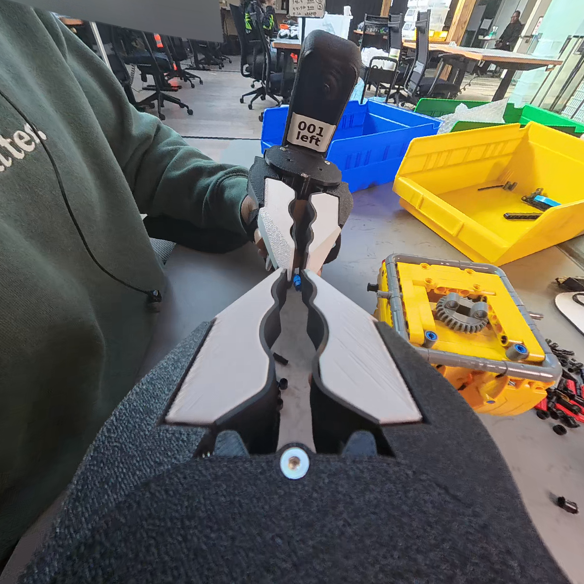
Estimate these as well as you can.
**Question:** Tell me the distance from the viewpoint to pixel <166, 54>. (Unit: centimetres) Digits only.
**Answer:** 328.8

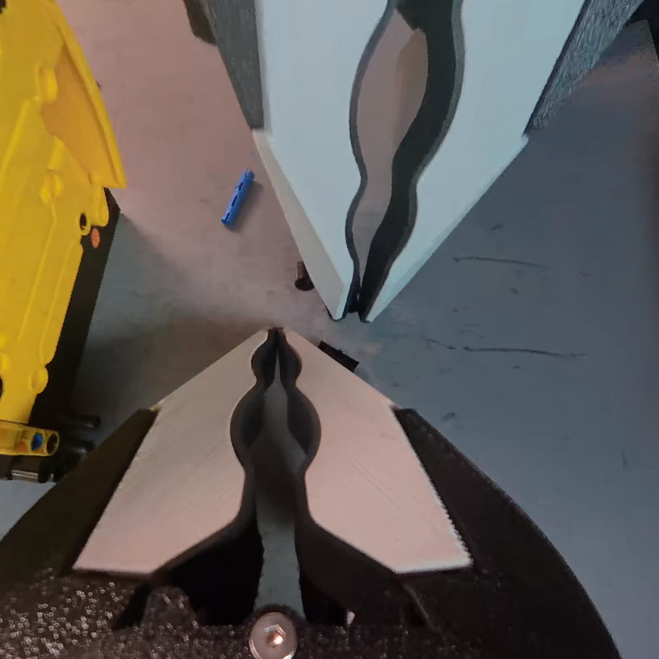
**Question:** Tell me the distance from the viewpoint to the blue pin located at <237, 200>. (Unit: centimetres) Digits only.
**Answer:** 16.6

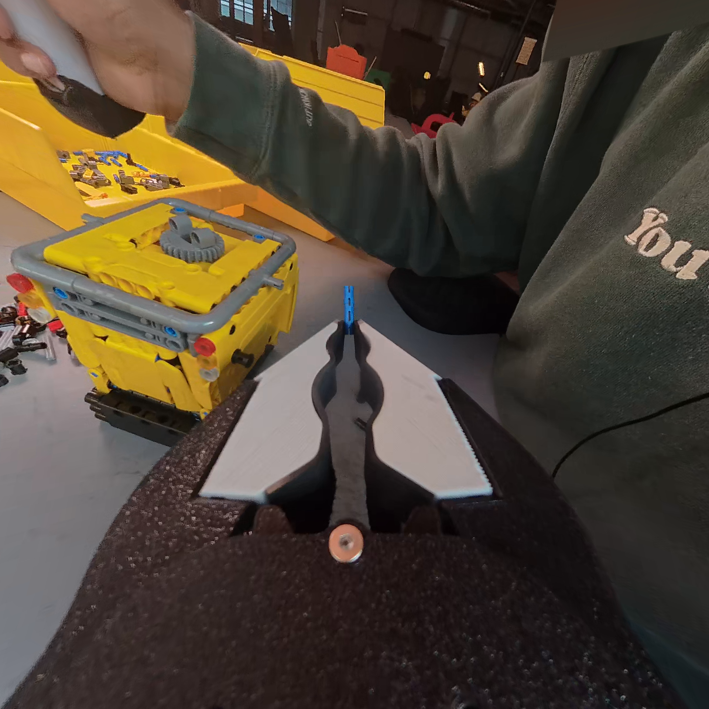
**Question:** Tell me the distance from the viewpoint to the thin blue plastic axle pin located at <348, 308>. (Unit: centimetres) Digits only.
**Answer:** 15.1

